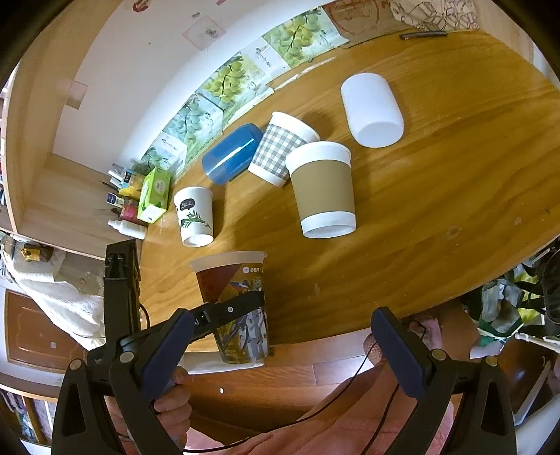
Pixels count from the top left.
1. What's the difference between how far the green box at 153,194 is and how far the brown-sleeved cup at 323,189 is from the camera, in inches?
11.6 inches.
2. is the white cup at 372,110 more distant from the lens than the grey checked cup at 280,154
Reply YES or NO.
NO.
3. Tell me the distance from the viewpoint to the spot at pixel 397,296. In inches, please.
7.1 inches.
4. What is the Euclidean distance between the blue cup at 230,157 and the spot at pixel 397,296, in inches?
11.6 inches.
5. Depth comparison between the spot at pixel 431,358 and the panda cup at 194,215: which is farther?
The panda cup at 194,215.
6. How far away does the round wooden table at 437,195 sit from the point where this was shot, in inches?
6.9 inches.
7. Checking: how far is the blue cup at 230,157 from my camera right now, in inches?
12.2 inches.
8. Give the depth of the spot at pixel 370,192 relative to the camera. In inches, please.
8.7 inches.
